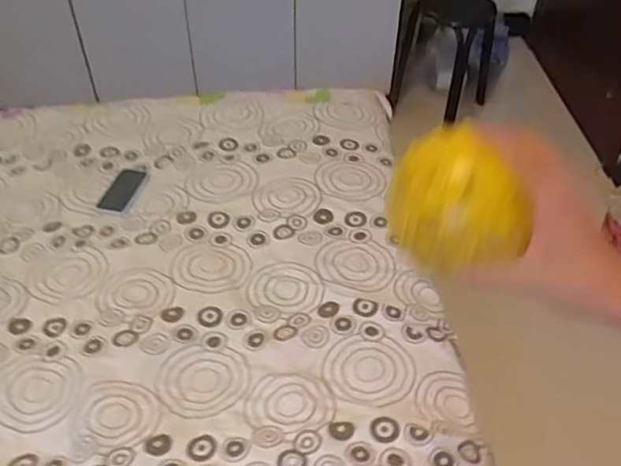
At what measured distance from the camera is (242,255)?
1320 millimetres

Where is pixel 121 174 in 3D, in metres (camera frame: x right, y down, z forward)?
(-0.459, -0.143, 1.521)

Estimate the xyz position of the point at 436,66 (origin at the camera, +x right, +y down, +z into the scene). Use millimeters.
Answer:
(559, -742, 2782)

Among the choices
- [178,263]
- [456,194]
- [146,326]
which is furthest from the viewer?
[178,263]

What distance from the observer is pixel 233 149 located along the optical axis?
5.153 feet

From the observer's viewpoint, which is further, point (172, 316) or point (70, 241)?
point (70, 241)

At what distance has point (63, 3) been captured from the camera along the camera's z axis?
6.917 ft

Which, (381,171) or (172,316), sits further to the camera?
(381,171)

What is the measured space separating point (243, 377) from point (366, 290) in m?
0.301

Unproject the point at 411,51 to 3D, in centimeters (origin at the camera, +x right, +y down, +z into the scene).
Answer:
(43.5, -78.1, 268.8)

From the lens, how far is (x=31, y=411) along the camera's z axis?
3.510 feet

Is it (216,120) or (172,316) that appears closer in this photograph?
(172,316)

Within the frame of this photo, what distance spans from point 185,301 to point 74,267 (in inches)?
10.28

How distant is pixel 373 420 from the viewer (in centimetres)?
103.6

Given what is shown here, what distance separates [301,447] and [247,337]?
0.248m

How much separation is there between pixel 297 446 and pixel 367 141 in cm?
87.5

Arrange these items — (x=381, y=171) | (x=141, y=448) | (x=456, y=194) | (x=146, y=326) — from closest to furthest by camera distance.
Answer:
(x=456, y=194)
(x=141, y=448)
(x=146, y=326)
(x=381, y=171)

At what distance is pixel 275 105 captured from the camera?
1703mm

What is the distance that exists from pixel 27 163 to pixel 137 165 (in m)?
0.271

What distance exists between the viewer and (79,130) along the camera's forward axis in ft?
5.323

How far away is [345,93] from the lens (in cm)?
175.3

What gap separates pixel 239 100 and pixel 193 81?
78.7 cm

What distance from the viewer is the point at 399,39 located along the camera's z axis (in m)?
2.598
